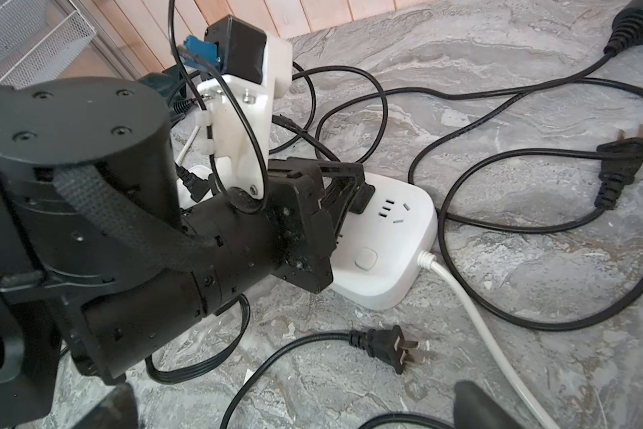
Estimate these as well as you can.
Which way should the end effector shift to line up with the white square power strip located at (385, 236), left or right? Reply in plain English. In the photo, the white square power strip located at (385, 236) is found to the right of the gripper.
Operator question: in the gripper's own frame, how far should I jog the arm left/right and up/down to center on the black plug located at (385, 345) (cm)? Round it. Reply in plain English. The sideways and vertical offset from the gripper's axis to the black plug located at (385, 345) is 6 cm right and 10 cm down.
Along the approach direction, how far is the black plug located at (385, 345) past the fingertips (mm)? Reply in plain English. The forward offset of the black plug located at (385, 345) from the gripper's fingertips along the gripper's axis is 107 mm.
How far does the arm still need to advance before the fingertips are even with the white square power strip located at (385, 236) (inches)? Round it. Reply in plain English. Along the tool axis, the white square power strip located at (385, 236) sits beyond the tool tip by 7 in.
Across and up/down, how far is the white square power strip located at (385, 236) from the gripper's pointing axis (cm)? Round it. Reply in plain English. Aligning the claw with the white square power strip located at (385, 236) in gripper coordinates takes 7 cm right and 5 cm down.
